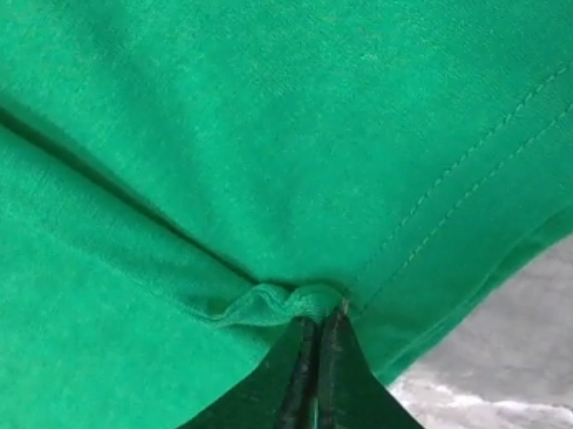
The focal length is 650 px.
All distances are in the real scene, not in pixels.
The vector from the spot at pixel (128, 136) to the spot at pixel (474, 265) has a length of 78 millimeters.
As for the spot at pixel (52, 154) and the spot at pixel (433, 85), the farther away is the spot at pixel (52, 154).
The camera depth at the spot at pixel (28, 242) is 161 millimeters.
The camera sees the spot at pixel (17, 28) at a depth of 130 millimeters.
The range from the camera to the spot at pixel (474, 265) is 140 millimeters.
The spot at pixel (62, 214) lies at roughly 150 millimeters from the camera.
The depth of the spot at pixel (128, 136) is 138 millimeters.
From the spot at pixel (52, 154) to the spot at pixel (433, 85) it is 82 millimeters.
